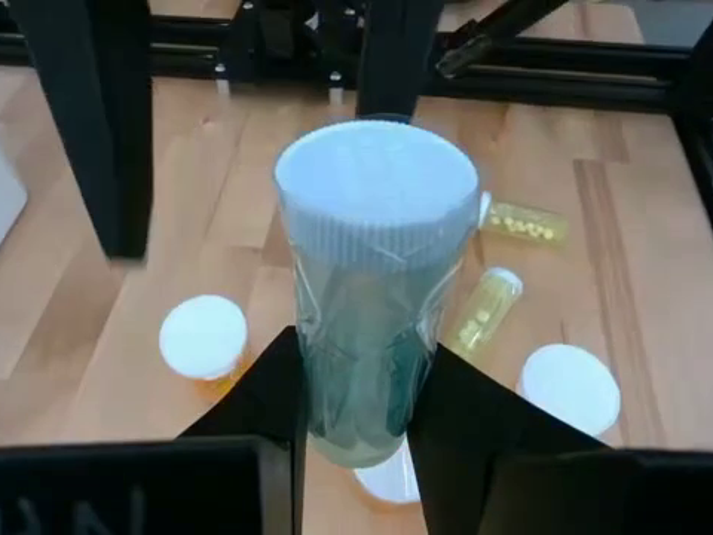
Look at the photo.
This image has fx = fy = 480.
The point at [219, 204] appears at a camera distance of 37.7 centimeters.
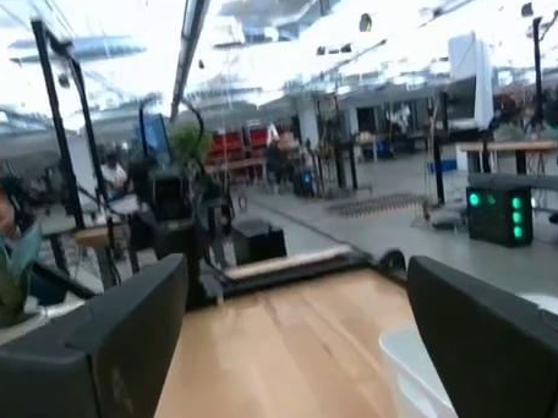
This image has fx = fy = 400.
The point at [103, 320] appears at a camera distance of 6.8 centimeters.
